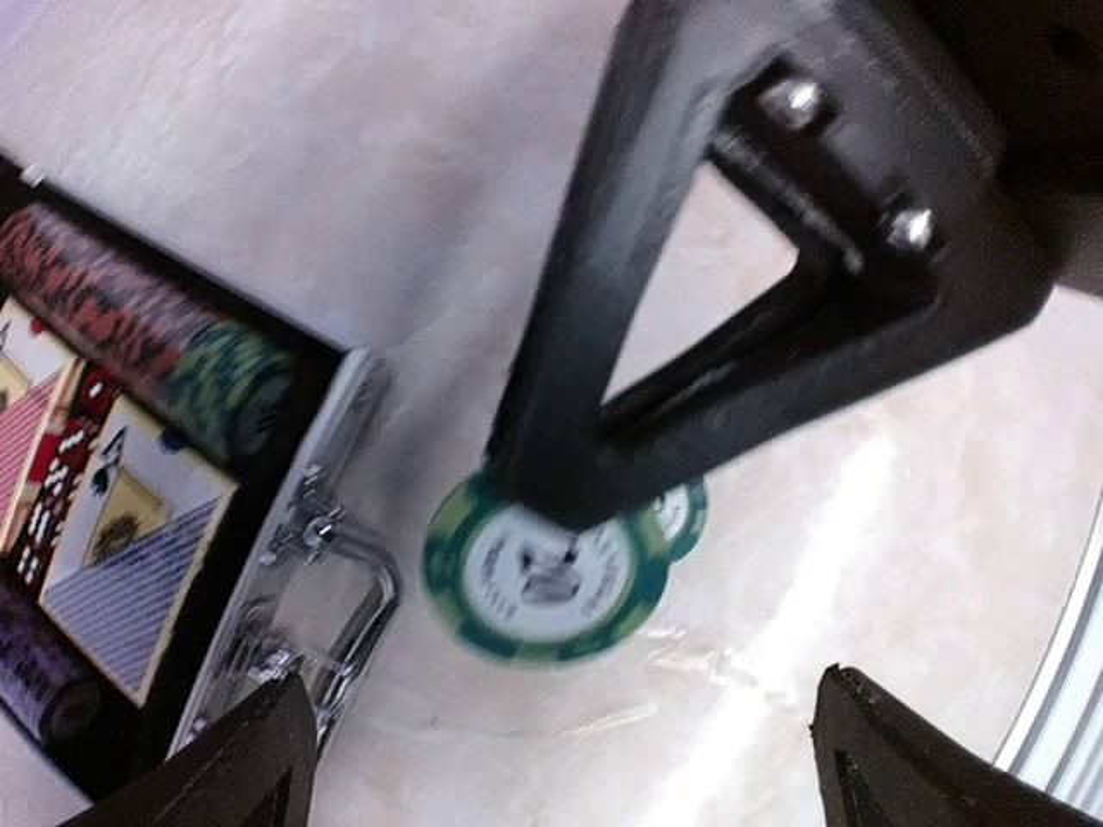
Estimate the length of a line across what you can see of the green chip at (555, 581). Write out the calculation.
True size ≈ 3.9 cm
Edges: (424, 554), (657, 602)
Size in the image = √((657 − 424)² + (602 − 554)²) = 238 px
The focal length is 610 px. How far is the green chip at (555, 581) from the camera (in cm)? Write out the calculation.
Depth = focal length × true size ÷ size in the image = 610 × 3.9 ÷ 238 = 10.0 cm
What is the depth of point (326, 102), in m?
0.225
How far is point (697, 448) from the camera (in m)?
0.080
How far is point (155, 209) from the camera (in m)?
0.220
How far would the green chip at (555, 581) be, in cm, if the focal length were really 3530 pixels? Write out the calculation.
Depth = focal length × true size ÷ size in the image = 3530 × 3.9 ÷ 238 = 57.8 cm
